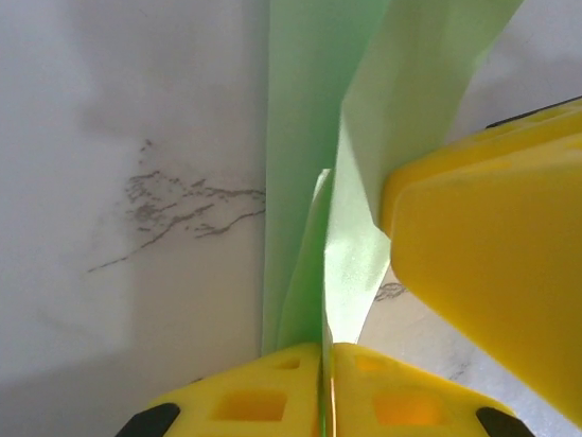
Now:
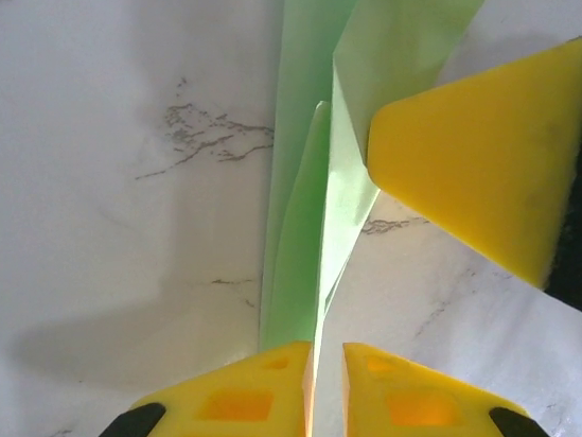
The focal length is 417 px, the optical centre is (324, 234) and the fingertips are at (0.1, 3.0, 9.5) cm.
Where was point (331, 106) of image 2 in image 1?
[335, 170]
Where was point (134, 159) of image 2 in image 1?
[85, 247]
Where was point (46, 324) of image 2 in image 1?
out of view
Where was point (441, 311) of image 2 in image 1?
[460, 373]
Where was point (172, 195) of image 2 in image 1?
[137, 286]
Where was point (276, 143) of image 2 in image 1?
[268, 211]
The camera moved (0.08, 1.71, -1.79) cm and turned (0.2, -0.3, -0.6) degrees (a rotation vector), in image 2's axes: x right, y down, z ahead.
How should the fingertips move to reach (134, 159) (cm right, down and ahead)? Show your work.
In image 1: (85, 247)
Lens distortion: small
Corrected for the turn = (85, 247) rotated by (-0.2, 0.3, 0.6) degrees = (88, 246)
Disparity in y = 246 - 159 = 87 px
Pixels from centre = 246 - 234 = 12 px
Depth = (focal length × move down - pixels from centre × move ahead) / disparity = (417 × 1.71 - 12 × (-1.79)) / 87 = (713.07 - (-21.48)) / 87 = 734.55 / 87 = 8.4 cm
Right of the camera = (x - centre x) × depth / focal length = (134 - 324) × 8.4 / 417 = -3.8 cm
Down from the camera = (y - centre y) × depth / focal length = (159 - 234) × 8.4 / 417 = -1.5 cm
From the fingertips = (right, down, depth) - fingertips = (-3.8, -1.5, 8.4) - (0.1, 3.0, 9.5) = (-3.9, -4.5, -1.1) cm
Would closing now pinch that exact spot? no
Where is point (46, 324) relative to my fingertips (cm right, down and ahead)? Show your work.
In image 1: out of view, so can't triangulate
Depth ≈ 8.0 cm
Right of the camera = (x - centre x) × depth / focal length = (46 - 324) × 8.0 / 417 = -5.3 cm
Down from the camera = (y - centre y) × depth / focal length = (324 - 234) × 8.0 / 417 = 1.7 cm
From the fingertips = (right, down, depth) - fingertips = (-5.3, 1.7, 8.0) - (0.1, 3.0, 9.5) = (-5.4, -1.3, -1.5) cm
Would closing now pinch that exact spot? no
